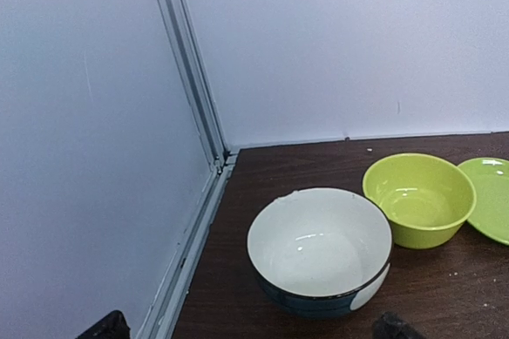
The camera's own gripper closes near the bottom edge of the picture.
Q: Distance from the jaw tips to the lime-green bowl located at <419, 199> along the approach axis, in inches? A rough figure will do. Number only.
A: 7
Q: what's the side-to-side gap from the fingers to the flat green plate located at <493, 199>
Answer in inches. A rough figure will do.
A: right: 11
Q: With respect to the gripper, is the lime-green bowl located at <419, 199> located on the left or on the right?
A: right
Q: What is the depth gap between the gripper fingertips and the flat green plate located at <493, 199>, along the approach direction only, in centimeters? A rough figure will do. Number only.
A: 16
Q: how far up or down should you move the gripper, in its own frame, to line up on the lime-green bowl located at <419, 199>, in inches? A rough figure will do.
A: down: 2
